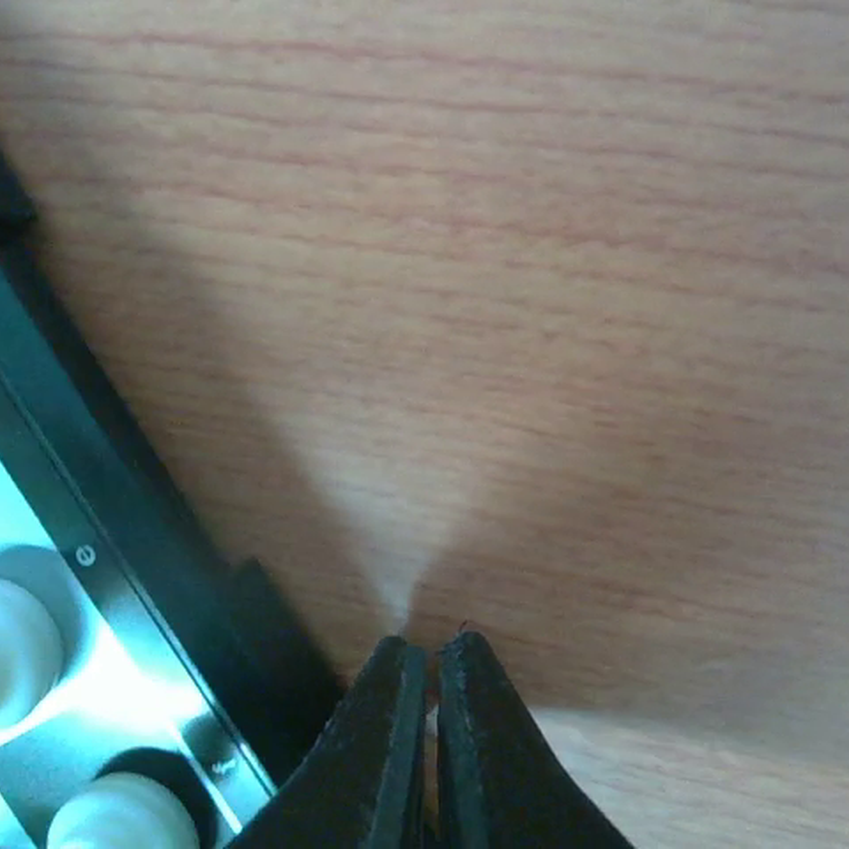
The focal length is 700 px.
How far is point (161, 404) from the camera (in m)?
0.098
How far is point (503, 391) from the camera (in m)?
0.087
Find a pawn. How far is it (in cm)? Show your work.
Location: (124, 812)
Opposite edges: (59, 810), (186, 810)
Size in pixels = 186 - 59 = 127 px
True size ~ 1.6 cm
Distance = focal length * true size / size in pixels = 700 * 1.6 / 127 = 8.8 cm
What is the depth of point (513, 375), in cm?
8.7
